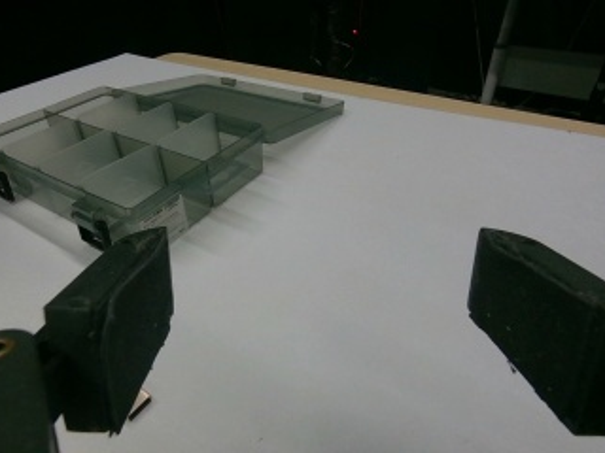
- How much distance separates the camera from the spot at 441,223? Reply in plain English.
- About 10.9 in from the camera.
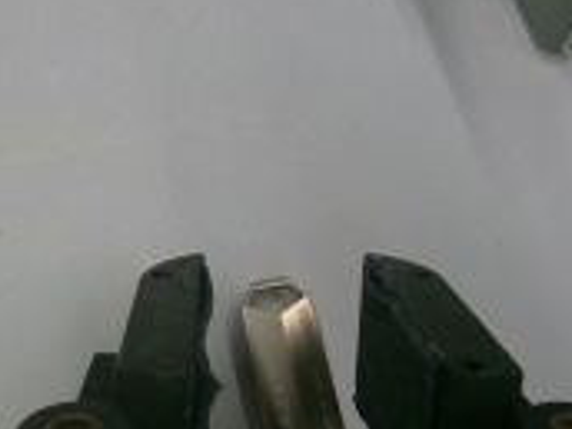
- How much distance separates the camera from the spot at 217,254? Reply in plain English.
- About 5.0 in from the camera.
